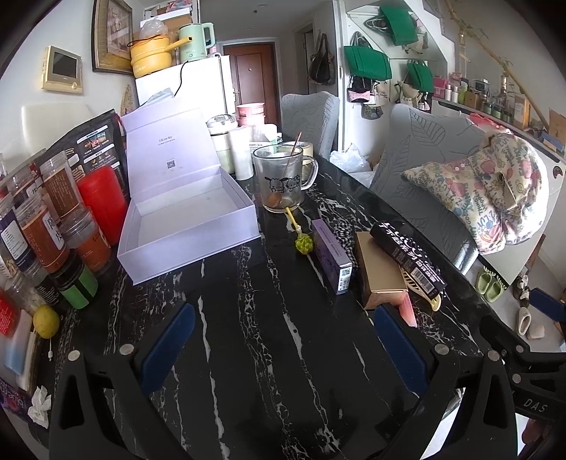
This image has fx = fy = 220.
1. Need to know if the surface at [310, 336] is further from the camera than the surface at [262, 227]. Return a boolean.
false
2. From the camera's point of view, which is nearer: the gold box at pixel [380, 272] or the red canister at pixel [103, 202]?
the gold box
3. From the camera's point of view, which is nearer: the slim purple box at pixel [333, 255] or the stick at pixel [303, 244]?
the slim purple box
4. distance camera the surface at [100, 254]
28.6 cm
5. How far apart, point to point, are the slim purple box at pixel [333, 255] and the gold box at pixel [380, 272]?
5.9 cm
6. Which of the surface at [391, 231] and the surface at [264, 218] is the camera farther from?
the surface at [264, 218]
